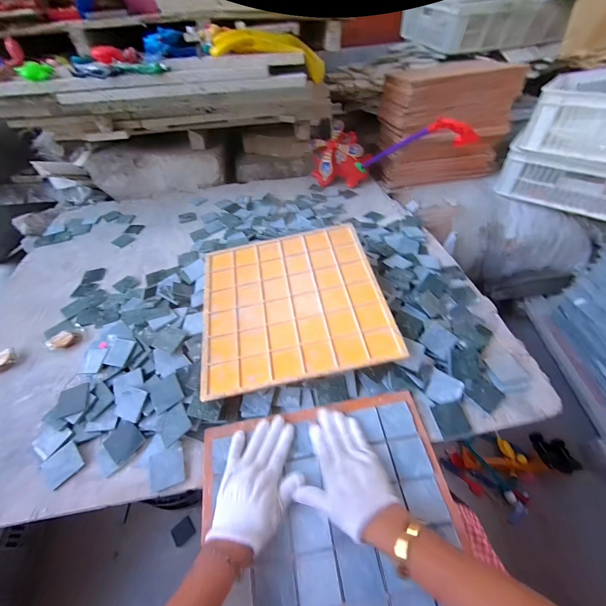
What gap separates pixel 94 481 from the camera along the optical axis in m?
0.436

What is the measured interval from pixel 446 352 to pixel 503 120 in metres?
0.819

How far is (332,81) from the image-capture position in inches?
51.24

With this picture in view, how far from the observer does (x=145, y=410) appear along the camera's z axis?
472 millimetres

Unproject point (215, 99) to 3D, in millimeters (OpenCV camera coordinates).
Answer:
(-242, -565, 774)

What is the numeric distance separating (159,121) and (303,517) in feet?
3.723

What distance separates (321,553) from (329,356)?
0.824ft

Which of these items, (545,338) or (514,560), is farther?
(545,338)

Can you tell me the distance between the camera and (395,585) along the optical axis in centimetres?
33.0

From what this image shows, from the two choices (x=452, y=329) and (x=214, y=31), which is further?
(x=214, y=31)

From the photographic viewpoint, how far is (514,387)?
0.457m

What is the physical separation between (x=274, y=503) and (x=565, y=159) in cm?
110.1

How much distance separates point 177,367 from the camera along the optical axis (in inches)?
20.07

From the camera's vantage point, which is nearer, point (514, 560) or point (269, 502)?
point (269, 502)

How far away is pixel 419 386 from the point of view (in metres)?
0.462

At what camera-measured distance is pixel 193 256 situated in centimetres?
79.4

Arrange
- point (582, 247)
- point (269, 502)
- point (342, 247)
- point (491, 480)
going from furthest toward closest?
point (582, 247)
point (491, 480)
point (342, 247)
point (269, 502)

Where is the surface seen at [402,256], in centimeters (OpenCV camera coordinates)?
(23.6, -11.0, 66.5)

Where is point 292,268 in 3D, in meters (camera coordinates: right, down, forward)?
(-0.023, -0.072, 0.577)

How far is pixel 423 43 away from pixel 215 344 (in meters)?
1.468

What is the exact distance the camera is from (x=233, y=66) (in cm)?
68.1

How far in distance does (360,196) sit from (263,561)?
0.949 meters

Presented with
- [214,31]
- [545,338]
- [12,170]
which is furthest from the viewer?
[12,170]
